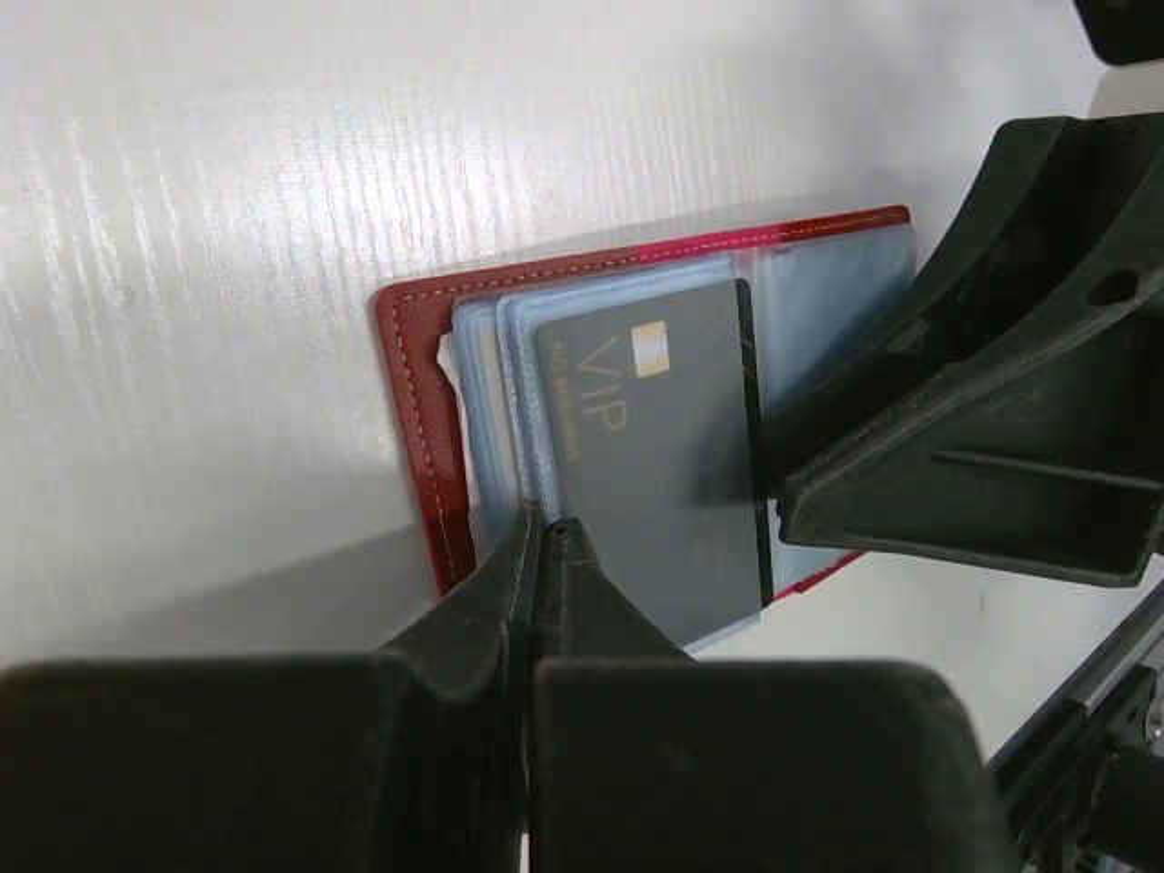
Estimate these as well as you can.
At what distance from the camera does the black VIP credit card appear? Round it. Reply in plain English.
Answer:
Roughly 0.16 m from the viewpoint.
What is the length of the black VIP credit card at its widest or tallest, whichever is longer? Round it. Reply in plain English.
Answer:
0.08 m or so.
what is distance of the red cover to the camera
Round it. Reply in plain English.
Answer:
It's about 0.14 m away.
